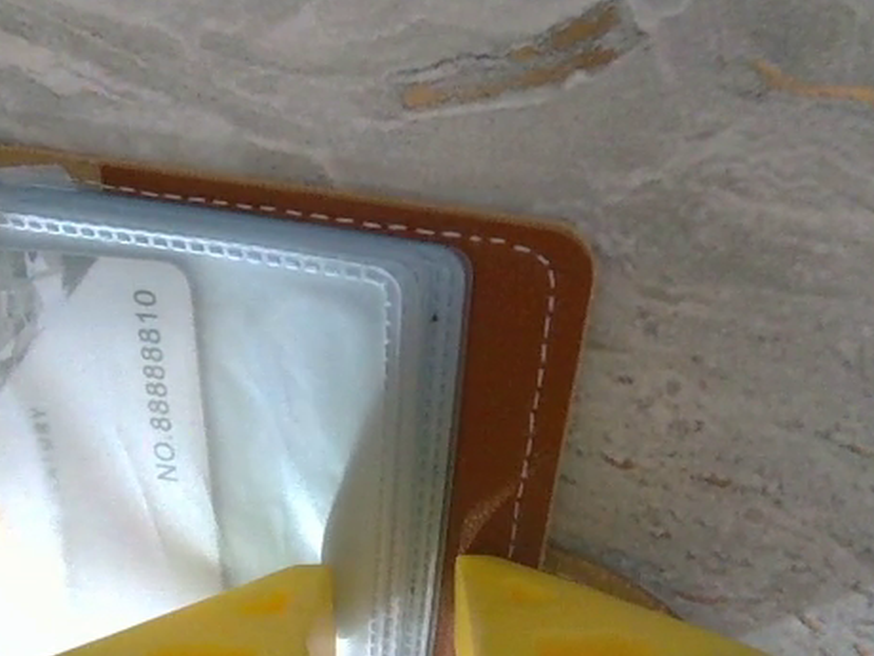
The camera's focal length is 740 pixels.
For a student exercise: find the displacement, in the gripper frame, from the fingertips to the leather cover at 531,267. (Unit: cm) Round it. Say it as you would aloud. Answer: Right by one centimetre, then up by four centimetres, then forward by zero centimetres
